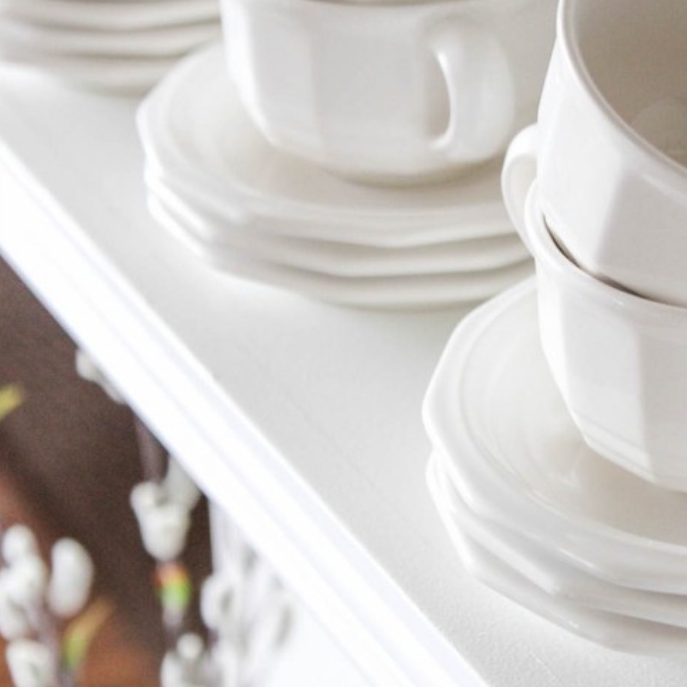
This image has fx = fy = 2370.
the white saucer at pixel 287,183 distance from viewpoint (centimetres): 65.6
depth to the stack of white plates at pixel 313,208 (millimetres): 633
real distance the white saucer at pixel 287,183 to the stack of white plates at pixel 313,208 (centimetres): 2.7
